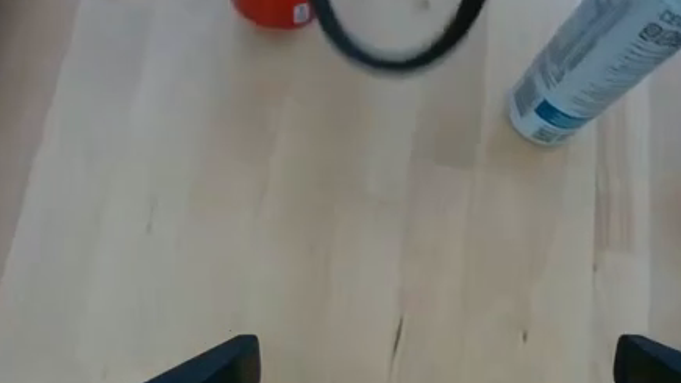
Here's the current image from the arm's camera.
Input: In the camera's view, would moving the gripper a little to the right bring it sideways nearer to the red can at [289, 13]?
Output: No.
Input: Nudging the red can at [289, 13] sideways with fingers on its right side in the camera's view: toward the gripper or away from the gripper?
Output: Away from the gripper.
